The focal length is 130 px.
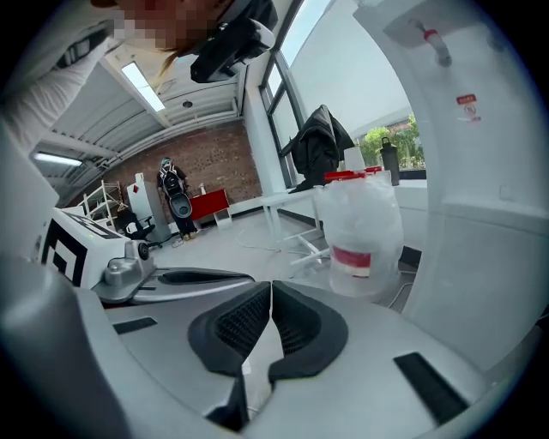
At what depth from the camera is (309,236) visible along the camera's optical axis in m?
1.05

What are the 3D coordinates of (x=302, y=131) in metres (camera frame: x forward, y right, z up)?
(0.711, 0.187, 0.523)

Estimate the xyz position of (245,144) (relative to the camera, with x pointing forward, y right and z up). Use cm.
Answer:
(320.7, -71.0, 192.8)

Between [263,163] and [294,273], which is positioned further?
[263,163]

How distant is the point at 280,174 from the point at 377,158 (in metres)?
1.80

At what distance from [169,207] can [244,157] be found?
86.67 inches

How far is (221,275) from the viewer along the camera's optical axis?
0.12 metres

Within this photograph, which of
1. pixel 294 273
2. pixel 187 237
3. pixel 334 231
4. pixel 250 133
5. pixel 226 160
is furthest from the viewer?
pixel 226 160

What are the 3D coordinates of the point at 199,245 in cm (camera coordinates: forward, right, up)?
(167.5, -102.8, -42.2)

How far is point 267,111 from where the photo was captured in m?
2.13

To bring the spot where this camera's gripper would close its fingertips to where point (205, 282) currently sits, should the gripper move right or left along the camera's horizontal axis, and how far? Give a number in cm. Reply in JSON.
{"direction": "left", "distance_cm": 5.0}

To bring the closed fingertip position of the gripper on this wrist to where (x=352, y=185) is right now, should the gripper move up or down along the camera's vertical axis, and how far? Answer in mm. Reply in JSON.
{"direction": "up", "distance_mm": 143}

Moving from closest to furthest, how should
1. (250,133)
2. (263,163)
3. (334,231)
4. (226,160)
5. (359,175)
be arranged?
(359,175) → (334,231) → (263,163) → (250,133) → (226,160)

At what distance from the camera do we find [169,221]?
9.569ft

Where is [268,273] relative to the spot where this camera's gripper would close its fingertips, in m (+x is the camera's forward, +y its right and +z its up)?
(0.666, -0.013, -0.305)

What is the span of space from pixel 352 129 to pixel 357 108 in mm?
183

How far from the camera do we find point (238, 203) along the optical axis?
11.234ft

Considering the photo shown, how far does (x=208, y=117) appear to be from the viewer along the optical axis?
8.238 ft

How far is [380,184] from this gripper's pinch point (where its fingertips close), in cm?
42.1

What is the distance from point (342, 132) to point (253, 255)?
106.8 centimetres

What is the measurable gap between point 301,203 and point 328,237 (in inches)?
42.02

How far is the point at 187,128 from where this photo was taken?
253.8 centimetres

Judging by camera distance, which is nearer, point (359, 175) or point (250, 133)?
point (359, 175)

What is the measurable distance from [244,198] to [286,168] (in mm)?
1551

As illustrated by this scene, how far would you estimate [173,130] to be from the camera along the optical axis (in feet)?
7.84

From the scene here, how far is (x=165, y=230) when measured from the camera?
2688 millimetres

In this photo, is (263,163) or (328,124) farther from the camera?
(263,163)
